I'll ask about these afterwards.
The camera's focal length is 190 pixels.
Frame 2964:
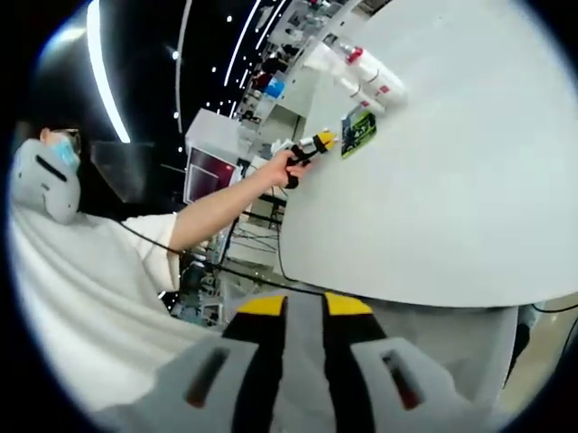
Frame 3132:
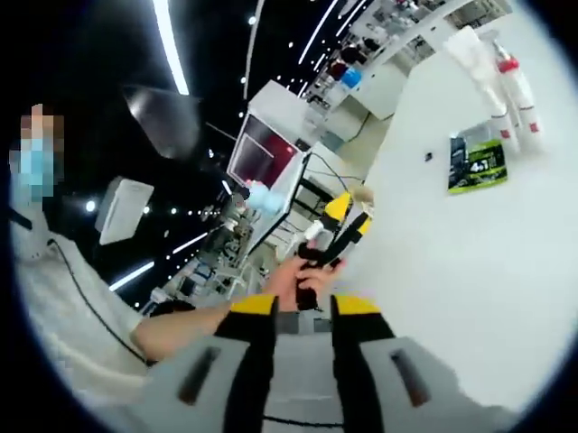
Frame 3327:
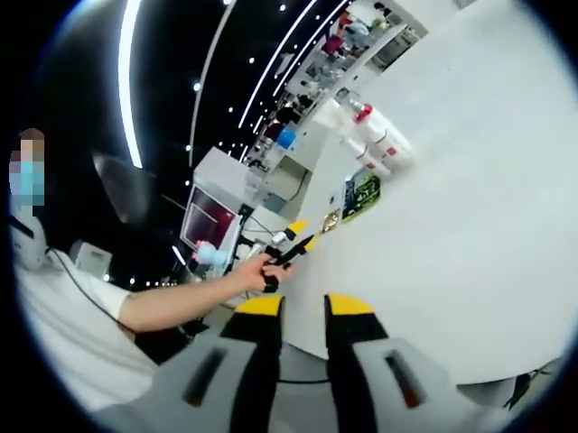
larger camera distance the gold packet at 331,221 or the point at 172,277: point at 172,277
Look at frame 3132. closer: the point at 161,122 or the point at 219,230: point at 161,122
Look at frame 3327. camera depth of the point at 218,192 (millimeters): 4497
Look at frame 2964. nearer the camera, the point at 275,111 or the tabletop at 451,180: tabletop at 451,180
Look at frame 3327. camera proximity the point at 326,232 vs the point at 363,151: point at 363,151
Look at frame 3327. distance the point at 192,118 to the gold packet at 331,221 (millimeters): 3817
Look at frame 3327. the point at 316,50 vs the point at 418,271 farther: point at 316,50
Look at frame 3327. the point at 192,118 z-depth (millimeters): 2950
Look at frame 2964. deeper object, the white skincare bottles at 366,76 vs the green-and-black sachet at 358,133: green-and-black sachet
